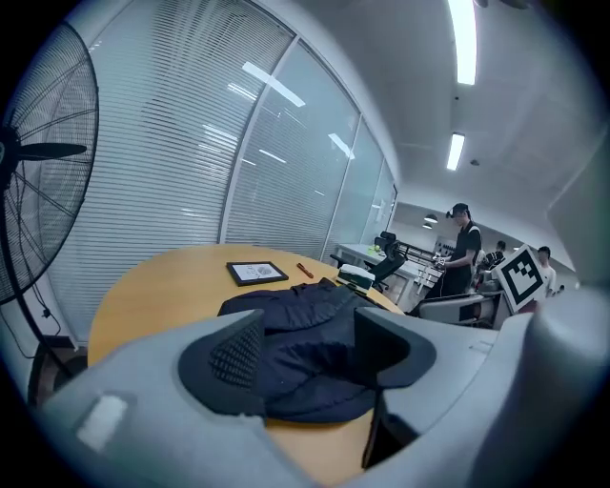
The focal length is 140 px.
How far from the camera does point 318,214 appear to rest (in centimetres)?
136.9

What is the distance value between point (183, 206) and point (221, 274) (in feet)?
1.479

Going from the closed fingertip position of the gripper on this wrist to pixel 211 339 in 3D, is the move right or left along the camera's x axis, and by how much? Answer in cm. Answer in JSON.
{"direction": "left", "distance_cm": 4.6}

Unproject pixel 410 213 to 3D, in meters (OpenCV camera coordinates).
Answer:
(3.241, -0.881, 3.913)

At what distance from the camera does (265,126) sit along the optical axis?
72.8 centimetres

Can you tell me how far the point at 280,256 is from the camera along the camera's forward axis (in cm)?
81.2

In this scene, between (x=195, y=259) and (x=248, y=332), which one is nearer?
(x=248, y=332)

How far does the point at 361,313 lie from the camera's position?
78 millimetres

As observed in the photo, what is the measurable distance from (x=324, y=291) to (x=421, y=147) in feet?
11.762

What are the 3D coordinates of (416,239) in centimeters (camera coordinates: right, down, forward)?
(355.1, -4.4, 403.9)

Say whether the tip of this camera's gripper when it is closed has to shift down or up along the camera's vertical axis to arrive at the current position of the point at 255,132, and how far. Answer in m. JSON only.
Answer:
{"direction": "up", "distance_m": 0.693}

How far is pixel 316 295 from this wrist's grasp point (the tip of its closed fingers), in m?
0.311

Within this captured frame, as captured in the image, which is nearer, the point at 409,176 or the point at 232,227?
the point at 232,227

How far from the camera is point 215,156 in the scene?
0.616 meters

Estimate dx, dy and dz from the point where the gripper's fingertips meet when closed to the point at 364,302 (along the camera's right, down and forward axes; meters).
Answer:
(0.174, 0.141, 0.306)

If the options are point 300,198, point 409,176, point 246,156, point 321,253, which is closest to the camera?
point 246,156

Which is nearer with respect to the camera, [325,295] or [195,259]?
[325,295]

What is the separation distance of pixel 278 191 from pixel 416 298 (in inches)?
136.86

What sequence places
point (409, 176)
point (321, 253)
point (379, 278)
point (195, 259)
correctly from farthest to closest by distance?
1. point (409, 176)
2. point (321, 253)
3. point (379, 278)
4. point (195, 259)

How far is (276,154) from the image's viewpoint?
0.861 m

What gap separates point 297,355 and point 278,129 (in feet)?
3.626

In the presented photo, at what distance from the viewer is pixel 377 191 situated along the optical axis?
2.345 m

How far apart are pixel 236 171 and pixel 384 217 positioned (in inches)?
133.25

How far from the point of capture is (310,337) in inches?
10.47

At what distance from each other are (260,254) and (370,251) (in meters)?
1.579

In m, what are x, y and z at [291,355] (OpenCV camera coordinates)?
(-0.026, 0.189, 0.201)

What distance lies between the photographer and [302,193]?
1.139 m
